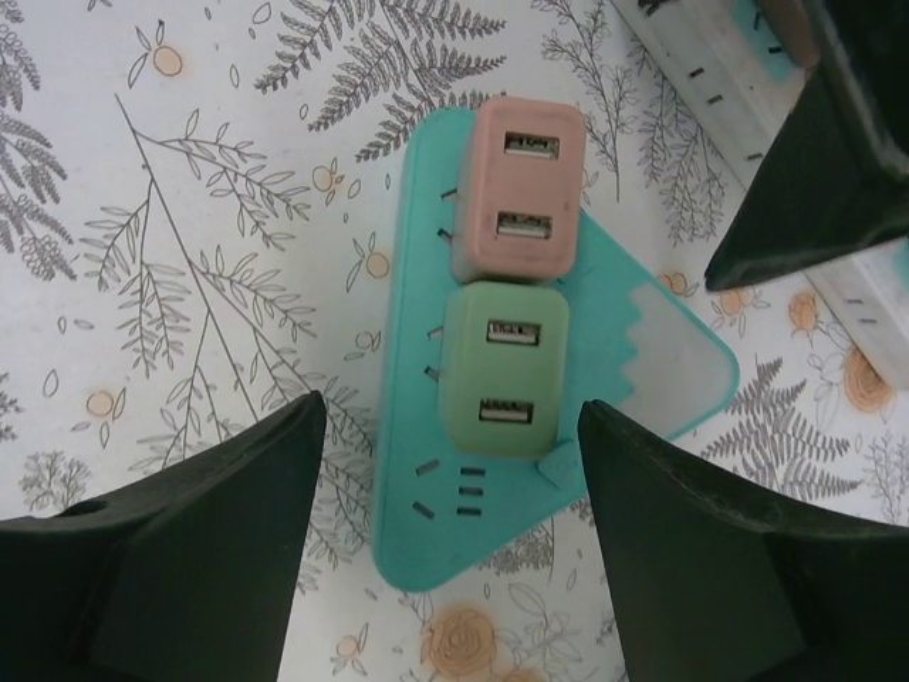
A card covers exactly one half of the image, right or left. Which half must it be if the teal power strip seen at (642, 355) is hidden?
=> Right
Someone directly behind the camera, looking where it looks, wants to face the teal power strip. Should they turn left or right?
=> Right
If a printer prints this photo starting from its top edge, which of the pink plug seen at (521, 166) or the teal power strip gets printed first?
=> The pink plug
